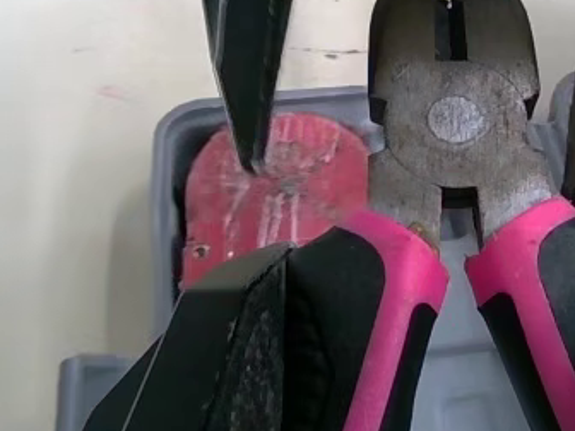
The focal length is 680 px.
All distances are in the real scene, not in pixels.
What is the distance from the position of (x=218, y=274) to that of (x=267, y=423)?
0.66 inches

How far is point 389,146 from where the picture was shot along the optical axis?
9.0 centimetres

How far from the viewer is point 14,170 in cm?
24.4

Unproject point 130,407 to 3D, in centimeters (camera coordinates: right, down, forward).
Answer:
(-1.4, 1.7, 6.4)

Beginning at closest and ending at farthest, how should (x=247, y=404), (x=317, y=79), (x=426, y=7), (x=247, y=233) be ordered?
(x=247, y=404), (x=426, y=7), (x=247, y=233), (x=317, y=79)

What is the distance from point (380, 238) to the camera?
8.2 centimetres

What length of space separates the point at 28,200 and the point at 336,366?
186 millimetres

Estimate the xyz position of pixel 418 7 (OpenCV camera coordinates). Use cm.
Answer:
(1.9, -3.1, 9.9)

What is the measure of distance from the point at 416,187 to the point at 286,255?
0.062 feet

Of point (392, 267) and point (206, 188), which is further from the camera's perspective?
point (206, 188)

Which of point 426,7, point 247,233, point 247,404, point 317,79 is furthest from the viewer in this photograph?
point 317,79

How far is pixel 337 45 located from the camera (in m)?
0.257

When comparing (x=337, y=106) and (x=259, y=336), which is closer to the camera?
(x=259, y=336)

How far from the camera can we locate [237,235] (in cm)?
19.3

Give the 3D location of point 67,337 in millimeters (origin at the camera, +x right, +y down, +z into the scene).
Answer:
(-64, 36, 212)

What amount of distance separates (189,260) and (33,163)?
0.085m

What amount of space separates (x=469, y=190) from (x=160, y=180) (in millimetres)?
133

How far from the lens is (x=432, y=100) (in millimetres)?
93

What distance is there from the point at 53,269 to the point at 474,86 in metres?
0.168

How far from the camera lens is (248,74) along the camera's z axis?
10.3 centimetres

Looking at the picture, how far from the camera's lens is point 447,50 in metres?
0.098

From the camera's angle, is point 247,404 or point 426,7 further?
point 426,7

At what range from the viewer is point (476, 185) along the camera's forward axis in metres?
0.085
